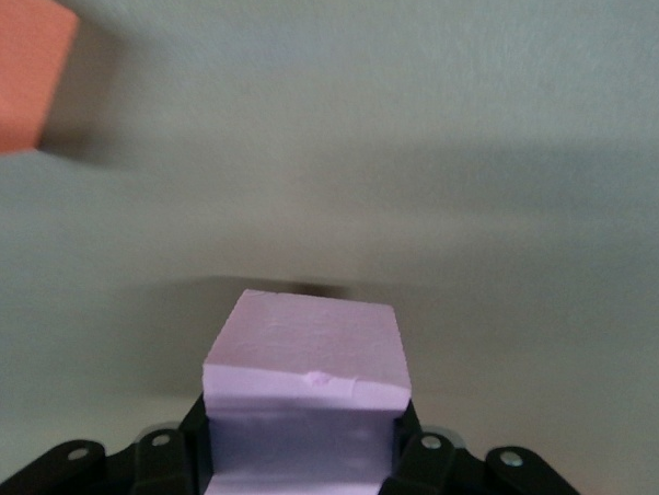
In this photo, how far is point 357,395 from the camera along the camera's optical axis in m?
0.129

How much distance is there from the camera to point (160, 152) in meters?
0.187

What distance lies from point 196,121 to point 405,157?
9.3cm

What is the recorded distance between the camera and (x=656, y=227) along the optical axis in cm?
20.8

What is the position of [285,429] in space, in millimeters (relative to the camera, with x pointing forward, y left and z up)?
(132, 14, -57)

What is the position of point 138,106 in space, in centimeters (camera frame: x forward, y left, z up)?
(18.0, 8.1, 5.9)

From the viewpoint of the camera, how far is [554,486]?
0.094m

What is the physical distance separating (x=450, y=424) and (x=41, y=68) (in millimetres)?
261

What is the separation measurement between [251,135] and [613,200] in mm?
175

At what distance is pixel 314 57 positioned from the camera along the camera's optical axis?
6.97 inches

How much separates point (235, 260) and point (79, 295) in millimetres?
79

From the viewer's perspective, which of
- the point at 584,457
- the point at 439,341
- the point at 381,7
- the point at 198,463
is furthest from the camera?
the point at 584,457

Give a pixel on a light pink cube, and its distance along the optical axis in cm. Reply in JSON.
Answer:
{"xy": [307, 365], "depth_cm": 13.1}

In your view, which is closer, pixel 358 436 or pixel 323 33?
pixel 358 436

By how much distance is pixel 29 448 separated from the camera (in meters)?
0.235

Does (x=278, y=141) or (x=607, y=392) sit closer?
(x=278, y=141)

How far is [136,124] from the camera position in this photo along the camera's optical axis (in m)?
0.182

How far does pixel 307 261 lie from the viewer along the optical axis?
206 millimetres
